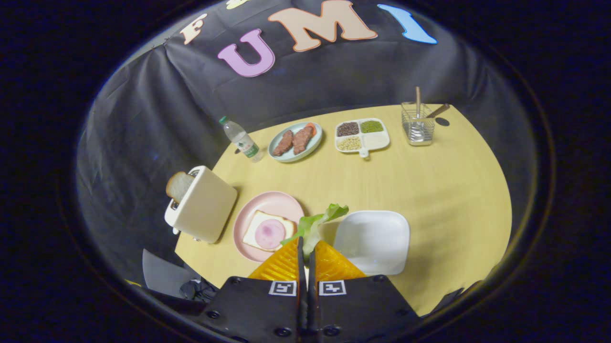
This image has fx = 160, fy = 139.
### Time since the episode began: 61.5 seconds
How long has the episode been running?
61.5 seconds

### Find the real distance, not the image one, between the cream toaster seen at [203, 206] and the spot at [334, 222]. (Unit: cm)
35.9cm

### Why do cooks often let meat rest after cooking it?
Resting helps the meat hold on to its juices when it is cut.

### Given the bread slice seen at [254, 229] and the square white tray seen at [374, 240], return the one closer to the camera.
The square white tray

### Can you tell if the wooden counter seen at [429, 181] is more than 10cm away from the camera? Answer yes or no.
Yes

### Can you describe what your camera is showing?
My gripper is over a light wooden table set with sandwich ingredients, plates, a toaster and a bottle, with a dark cloth and colourful letters behind.

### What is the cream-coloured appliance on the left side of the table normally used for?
Browning slices of bread

### Find the real distance, not the image one, between the wooden counter seen at [429, 181] and the bread slice seen at [254, 229]. (Unit: cm)
45.5cm

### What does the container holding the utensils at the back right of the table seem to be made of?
It seems to be made of clear glass or plastic.

